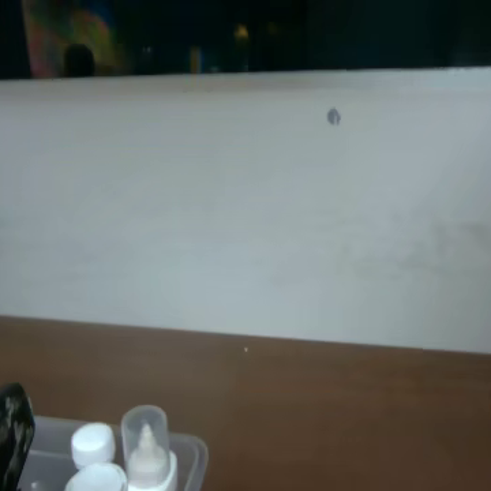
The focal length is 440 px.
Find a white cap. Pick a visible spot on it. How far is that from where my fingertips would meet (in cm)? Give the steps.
Where the fingertips would meet: at (243, 406), depth ≈ 9.5 cm
White cap: at (92, 437), depth ≈ 32.4 cm
Forward = object depth − fingertip depth = 32.4 − 9.5 = 22.9 cm
Right of the fingertips ≈ -11.2 cm
Down from the fingertips ≈ 10.7 cm
Distance = √(forward² + right² + down²) = √(22.9² + (-11.2)² + 10.7²) = 27.6 cm
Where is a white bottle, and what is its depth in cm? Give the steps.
Pixel: (153, 464)
Edges: (125, 451), (168, 447)
Apparent size = √((168 − 125)² + (451 − 447)²) = 43 px
Actual size ≈ 2.9 cm
Depth = focal length × actual size ÷ apparent size = 440 × 2.9 ÷ 43 = 29.7 cm
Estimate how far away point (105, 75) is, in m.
0.648
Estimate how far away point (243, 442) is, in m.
0.479
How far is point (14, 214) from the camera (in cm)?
72.2
